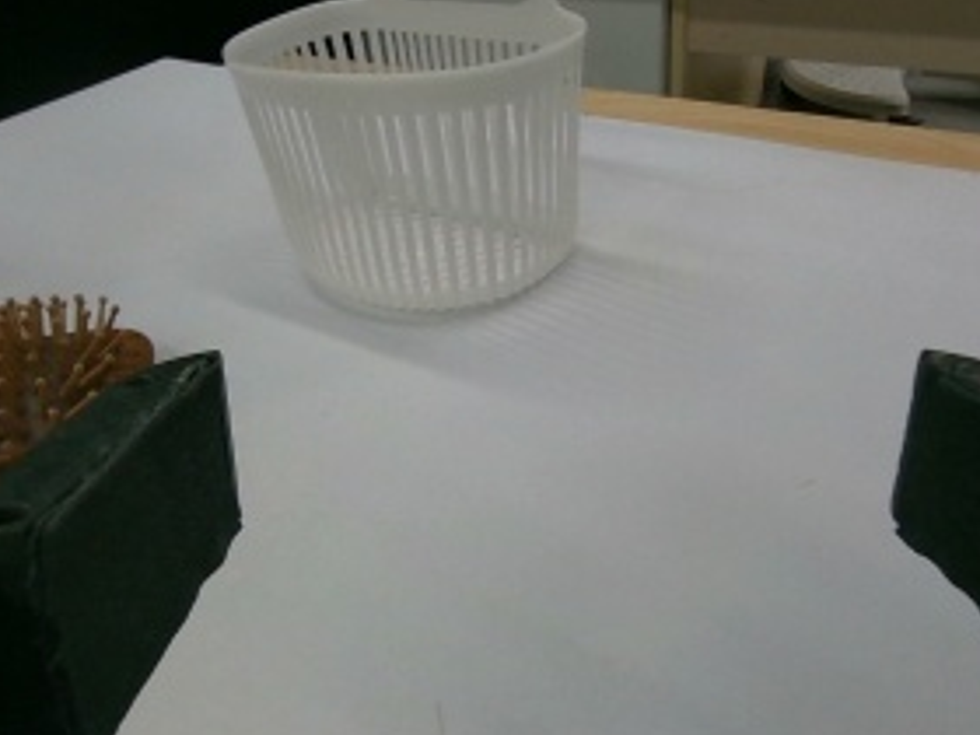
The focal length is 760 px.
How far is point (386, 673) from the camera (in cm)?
17.9
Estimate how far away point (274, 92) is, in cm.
26.1
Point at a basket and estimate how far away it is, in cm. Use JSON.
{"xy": [414, 162], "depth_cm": 25.3}
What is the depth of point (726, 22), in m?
1.379
